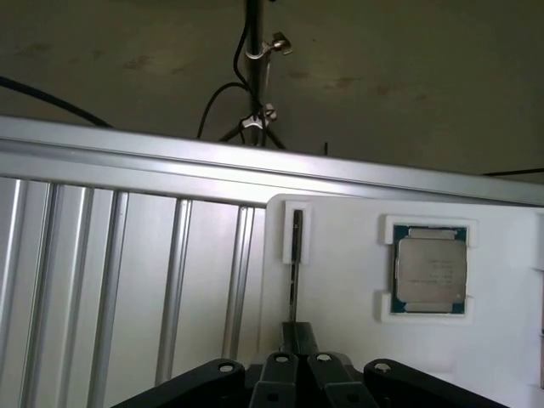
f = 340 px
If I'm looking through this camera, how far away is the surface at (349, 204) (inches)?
Approx. 8.2 in.
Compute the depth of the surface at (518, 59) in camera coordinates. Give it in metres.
Approx. 1.135 m.
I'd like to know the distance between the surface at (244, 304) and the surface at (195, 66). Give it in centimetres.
Approx. 101.6 cm.
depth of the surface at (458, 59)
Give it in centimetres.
Approx. 112.1 cm.
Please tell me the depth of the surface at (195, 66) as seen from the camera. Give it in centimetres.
Approx. 106.1 cm.
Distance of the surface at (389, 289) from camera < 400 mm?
Yes.
